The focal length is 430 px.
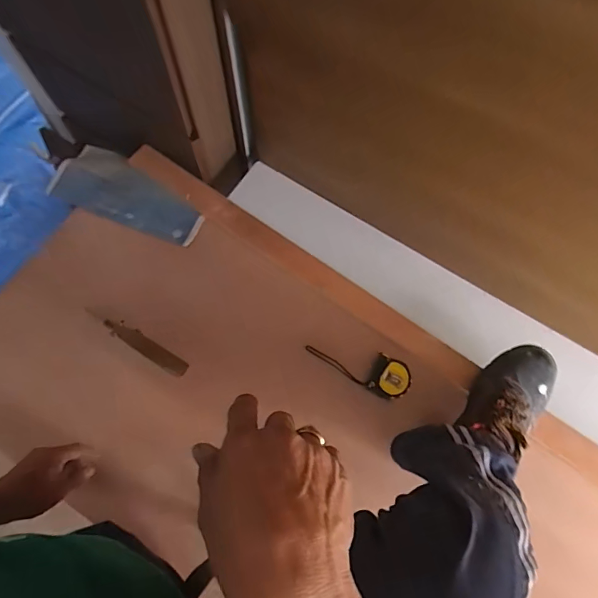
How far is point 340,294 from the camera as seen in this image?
0.802 metres

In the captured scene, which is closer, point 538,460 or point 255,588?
point 255,588

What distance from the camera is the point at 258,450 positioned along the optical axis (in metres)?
0.272

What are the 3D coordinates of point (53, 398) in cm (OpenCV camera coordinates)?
(-44.4, 18.0, 76.8)

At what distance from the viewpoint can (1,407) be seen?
0.756m

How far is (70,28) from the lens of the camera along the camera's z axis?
695 millimetres

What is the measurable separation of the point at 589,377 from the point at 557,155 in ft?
1.520

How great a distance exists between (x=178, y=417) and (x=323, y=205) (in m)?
0.515

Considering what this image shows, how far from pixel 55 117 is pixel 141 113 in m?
0.316

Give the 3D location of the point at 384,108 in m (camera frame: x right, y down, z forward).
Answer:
(0.132, -0.295, 0.660)

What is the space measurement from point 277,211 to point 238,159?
0.186m

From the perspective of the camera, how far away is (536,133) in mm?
659

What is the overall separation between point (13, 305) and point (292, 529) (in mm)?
796

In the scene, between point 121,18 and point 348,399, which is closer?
point 121,18

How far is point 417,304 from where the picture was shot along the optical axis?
92.2 centimetres

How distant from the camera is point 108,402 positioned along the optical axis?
771mm

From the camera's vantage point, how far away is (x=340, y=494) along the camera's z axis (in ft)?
0.888

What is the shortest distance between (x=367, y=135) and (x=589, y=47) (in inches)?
12.56

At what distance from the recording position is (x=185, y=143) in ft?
3.047

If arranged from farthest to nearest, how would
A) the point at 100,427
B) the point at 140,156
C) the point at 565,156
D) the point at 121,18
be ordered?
the point at 140,156 > the point at 100,427 > the point at 565,156 > the point at 121,18

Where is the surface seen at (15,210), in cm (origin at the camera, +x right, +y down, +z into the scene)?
(-109.1, -34.2, 163.8)

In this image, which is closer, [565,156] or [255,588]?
[255,588]

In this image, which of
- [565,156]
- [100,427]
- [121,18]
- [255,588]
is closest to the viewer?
[255,588]
